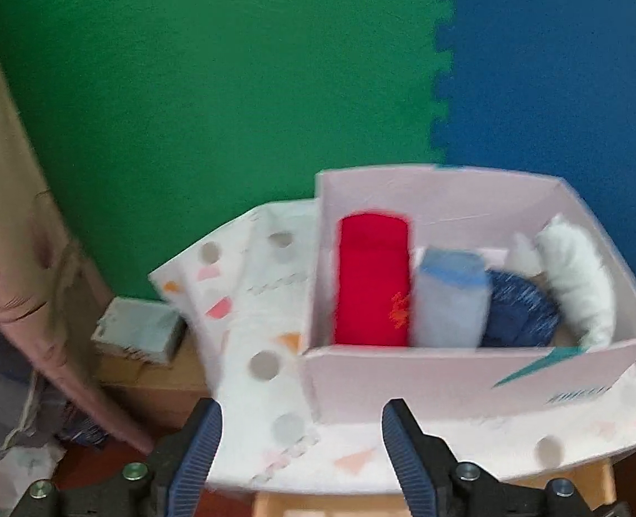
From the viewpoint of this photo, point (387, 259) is 23.5 centimeters away.
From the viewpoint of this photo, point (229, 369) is 31.6 centimeters away.
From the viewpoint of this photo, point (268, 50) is 37.4 centimeters away.
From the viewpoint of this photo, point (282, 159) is 48.1 centimeters away.
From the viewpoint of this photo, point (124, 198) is 51.3 centimeters away.
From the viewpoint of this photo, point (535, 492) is 6.0 centimeters away.
